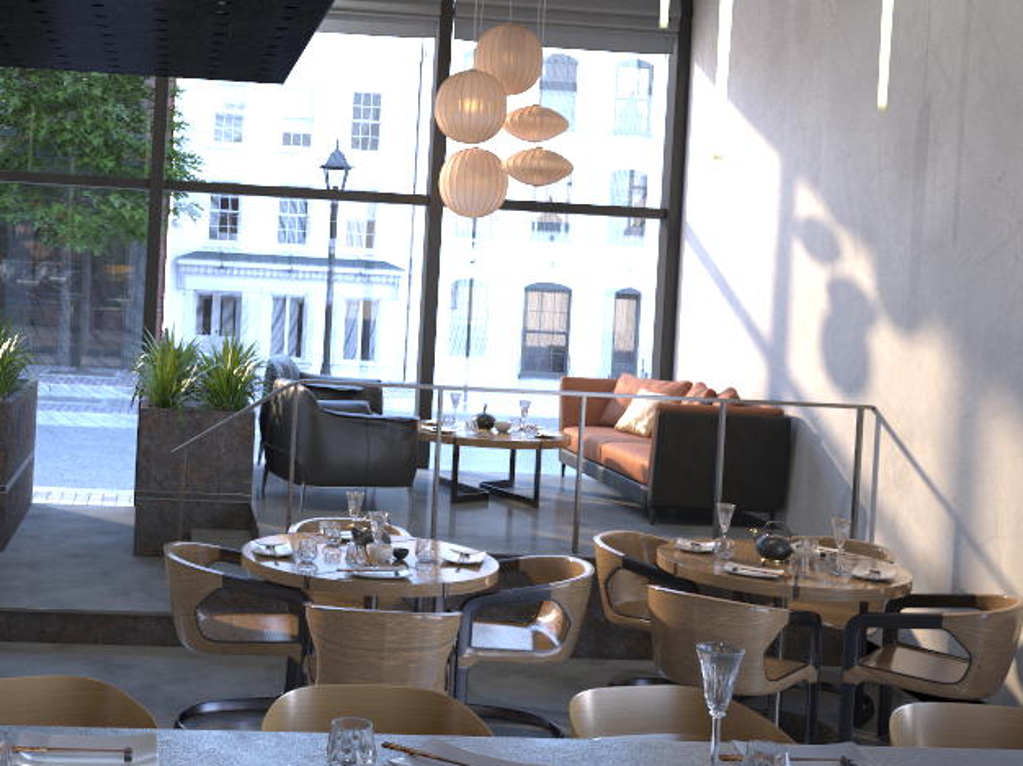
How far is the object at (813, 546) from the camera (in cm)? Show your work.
Endpoints: (791, 547), (840, 546)
True size ~ 22.8 cm
Apparent size = sqrt((840 - 791)**2 + (547 - 546)**2) = 49 px
Focal length ~ 1450 px
Depth = focal length * true size / apparent size = 1450 * 22.8 / 49 = 674.7 cm
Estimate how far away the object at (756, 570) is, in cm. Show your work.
Endpoints: (719, 565), (785, 576)
True size ~ 28.9 cm
Apparent size = sqrt((785 - 719)**2 + (576 - 565)**2) = 67 px
Depth = focal length * true size / apparent size = 1450 * 28.9 / 67 = 625.4 cm
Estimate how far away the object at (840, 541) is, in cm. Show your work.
Endpoints: (834, 518), (840, 574)
True size ~ 25.3 cm
Apparent size = sqrt((840 - 834)**2 + (574 - 518)**2) = 56 px
Depth = focal length * true size / apparent size = 1450 * 25.3 / 56 = 655.1 cm
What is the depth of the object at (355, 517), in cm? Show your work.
Endpoints: (356, 489), (356, 544)
True size ~ 24.4 cm
Apparent size = 544 - 489 = 55 px
Depth = focal length * true size / apparent size = 1450 * 24.4 / 55 = 643.3 cm
